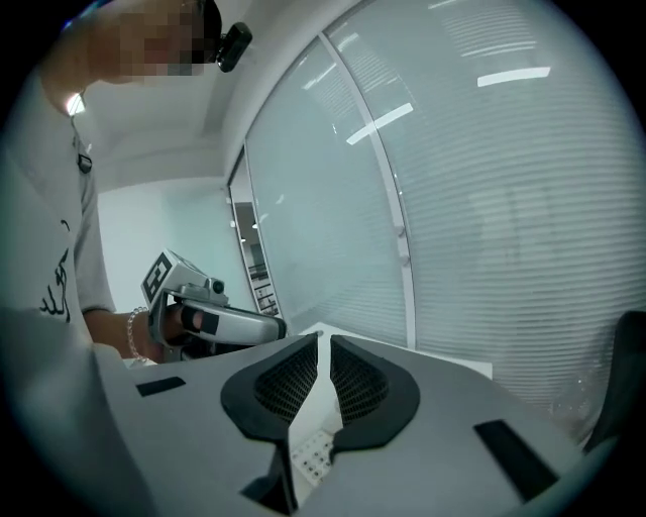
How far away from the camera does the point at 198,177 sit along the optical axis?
1.55 m

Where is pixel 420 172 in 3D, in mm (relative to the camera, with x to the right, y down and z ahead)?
(293, -257, 384)

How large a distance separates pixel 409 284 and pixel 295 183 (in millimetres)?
730

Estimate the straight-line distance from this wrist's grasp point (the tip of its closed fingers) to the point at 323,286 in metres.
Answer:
0.68

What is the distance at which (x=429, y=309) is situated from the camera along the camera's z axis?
442 millimetres

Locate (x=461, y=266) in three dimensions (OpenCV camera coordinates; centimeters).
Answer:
(40.1, 2.7, 35.5)

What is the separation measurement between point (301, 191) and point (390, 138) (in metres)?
0.49

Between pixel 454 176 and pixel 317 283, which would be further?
pixel 317 283

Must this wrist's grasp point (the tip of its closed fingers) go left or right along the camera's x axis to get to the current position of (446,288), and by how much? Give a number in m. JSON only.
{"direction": "right", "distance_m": 0.389}

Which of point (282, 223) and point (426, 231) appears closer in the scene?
point (426, 231)

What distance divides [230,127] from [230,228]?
4.262 feet

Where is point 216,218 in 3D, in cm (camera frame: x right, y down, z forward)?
(-136.6, -48.5, 168.2)

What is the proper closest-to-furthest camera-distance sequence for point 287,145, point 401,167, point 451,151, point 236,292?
1. point 451,151
2. point 401,167
3. point 287,145
4. point 236,292

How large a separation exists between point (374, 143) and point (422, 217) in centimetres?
29.9

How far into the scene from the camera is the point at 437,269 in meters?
0.41

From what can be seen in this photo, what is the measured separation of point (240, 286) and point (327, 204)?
5.680 feet

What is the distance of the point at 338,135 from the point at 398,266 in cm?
56.7

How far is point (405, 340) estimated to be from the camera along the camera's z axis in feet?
1.68

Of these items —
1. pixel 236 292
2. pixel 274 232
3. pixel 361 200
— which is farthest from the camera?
pixel 236 292

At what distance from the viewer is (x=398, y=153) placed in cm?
41.3

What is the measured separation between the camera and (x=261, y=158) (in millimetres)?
968

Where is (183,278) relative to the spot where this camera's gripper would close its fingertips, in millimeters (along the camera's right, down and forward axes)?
(-156, -28, 33)

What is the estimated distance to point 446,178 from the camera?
337 millimetres

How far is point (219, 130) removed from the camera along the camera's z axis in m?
1.72

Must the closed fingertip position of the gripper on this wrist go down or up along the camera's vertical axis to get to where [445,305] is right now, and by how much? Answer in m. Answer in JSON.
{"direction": "down", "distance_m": 0.104}

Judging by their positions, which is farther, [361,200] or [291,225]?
[291,225]

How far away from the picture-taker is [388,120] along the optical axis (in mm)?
397
